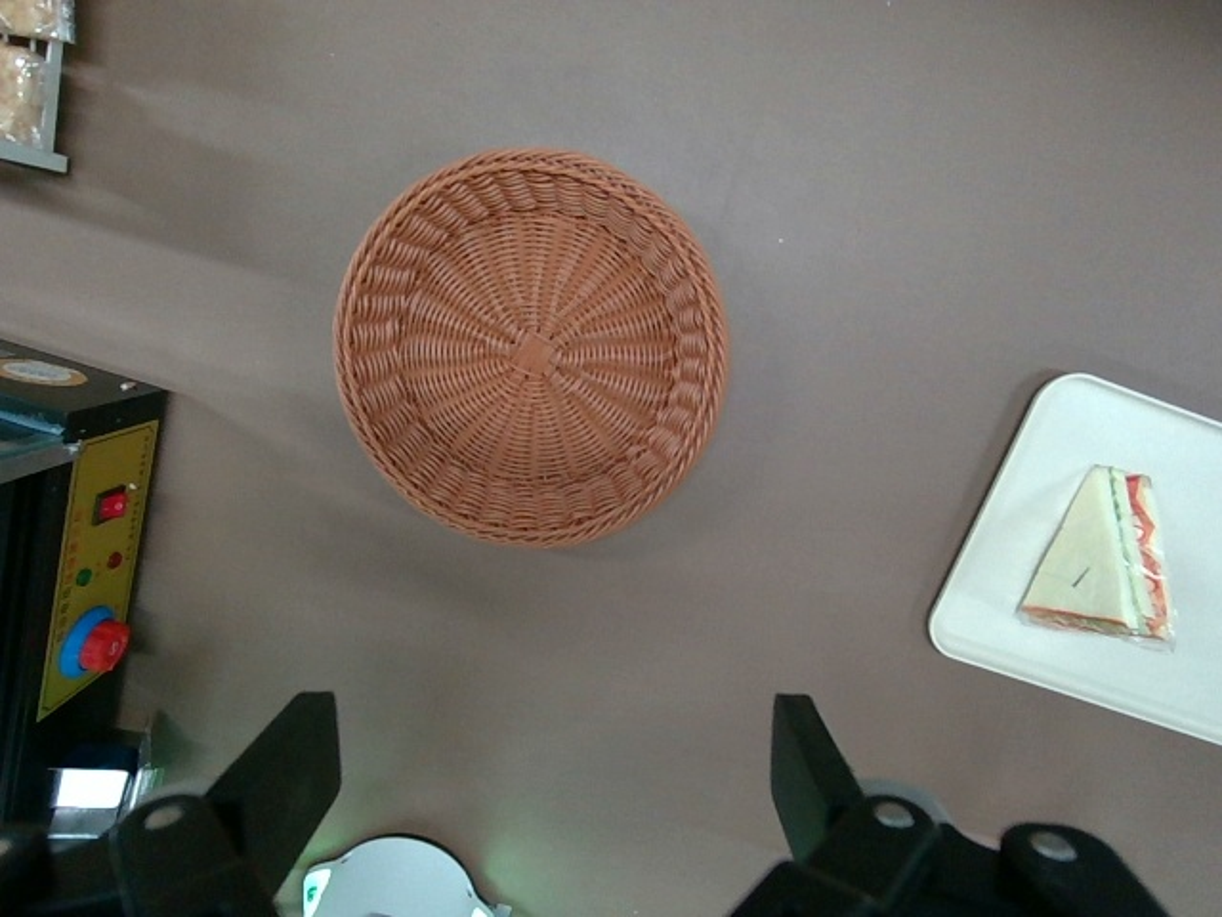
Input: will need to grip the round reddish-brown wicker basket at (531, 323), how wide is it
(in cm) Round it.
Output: 29 centimeters.
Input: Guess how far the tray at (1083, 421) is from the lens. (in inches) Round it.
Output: 24 inches.
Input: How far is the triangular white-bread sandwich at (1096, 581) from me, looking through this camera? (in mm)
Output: 572 millimeters.
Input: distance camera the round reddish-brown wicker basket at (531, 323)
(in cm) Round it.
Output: 58 centimeters.
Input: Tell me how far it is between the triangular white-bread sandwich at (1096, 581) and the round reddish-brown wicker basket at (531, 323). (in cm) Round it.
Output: 48 centimeters.
